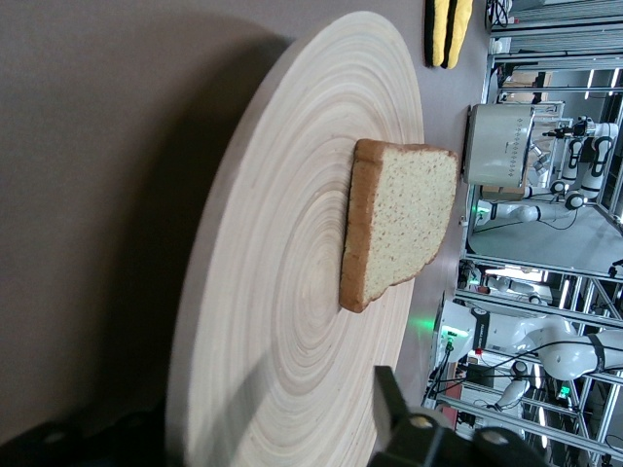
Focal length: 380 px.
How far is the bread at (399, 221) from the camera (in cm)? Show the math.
Actual size ≈ 10.5 cm
Edge pixels: (392, 285), (408, 144)
Size in pixels = √((408 - 392)² + (285 - 144)²) = 142 px
Distance from the camera = focal length × actual size / size in pixels = 380 × 10.5 / 142 = 28.1 cm
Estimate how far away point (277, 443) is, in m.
0.191
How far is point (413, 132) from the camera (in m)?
0.287
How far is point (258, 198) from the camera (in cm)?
12.8
